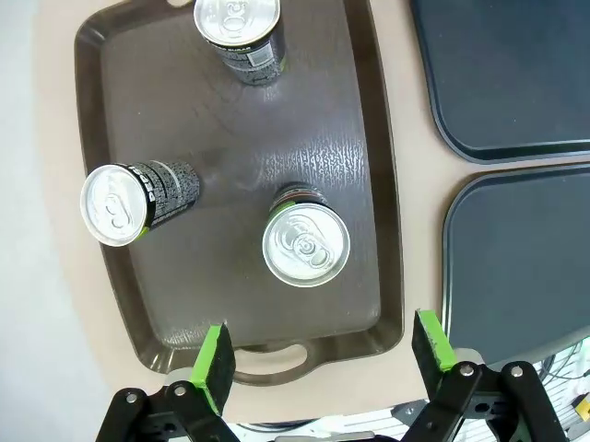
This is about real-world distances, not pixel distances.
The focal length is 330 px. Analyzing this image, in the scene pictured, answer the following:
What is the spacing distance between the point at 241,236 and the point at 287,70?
16.1 cm

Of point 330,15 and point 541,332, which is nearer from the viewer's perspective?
point 330,15

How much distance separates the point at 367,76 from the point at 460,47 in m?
0.120

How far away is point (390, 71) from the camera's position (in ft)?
0.980

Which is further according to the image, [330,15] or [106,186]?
[330,15]

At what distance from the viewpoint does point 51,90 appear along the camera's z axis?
0.256 m

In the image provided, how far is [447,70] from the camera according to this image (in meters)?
0.295

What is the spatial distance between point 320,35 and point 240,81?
0.294ft

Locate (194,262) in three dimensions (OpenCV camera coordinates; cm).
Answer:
(-8.9, 3.3, 30.9)

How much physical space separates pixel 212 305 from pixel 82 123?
0.219m

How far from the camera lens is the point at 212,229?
30.4 cm

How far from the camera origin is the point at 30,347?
32.8 centimetres

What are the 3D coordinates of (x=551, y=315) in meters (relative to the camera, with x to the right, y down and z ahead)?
(0.398, 0.132, 0.381)

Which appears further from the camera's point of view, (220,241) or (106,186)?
(220,241)

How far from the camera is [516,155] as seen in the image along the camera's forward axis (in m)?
0.315

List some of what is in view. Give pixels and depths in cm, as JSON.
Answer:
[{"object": "cans", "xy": [125, 203], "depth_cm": 18.9}]

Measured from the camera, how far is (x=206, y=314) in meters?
0.324

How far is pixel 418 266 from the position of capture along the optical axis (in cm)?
34.0
